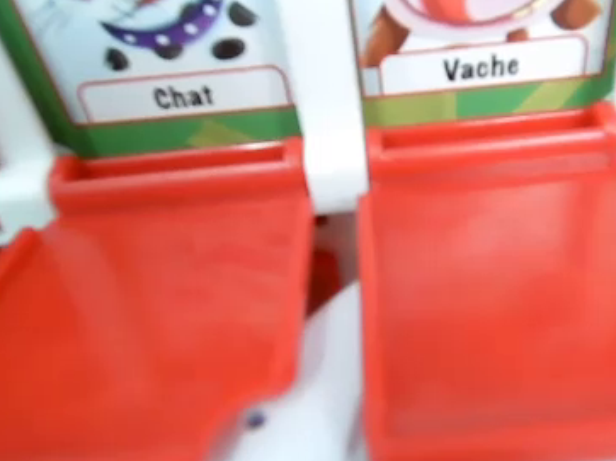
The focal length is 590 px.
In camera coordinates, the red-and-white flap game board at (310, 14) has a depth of 5.2 cm.
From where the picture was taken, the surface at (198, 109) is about 6.5 cm away.
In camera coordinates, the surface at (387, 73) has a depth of 6.0 cm.
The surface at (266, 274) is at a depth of 5.0 cm.
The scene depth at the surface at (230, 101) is 6.4 cm.
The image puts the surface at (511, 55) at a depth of 5.8 cm.
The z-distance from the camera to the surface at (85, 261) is 5.6 cm.
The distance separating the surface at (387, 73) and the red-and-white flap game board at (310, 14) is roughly 1.2 cm.
